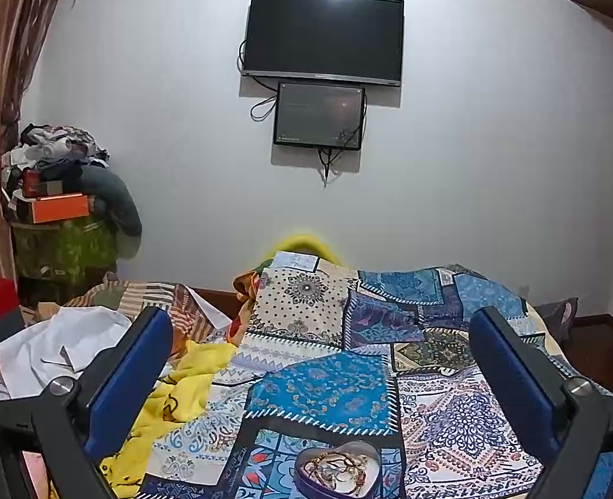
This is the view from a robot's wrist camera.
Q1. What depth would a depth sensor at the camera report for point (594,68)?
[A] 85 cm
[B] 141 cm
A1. B

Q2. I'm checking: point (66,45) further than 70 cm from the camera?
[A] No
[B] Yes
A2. B

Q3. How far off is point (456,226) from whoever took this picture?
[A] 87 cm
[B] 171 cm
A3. B

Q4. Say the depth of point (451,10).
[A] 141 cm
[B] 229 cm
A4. A

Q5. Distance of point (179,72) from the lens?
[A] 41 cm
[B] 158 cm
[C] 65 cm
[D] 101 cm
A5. B

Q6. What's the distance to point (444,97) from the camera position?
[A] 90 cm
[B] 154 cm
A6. B

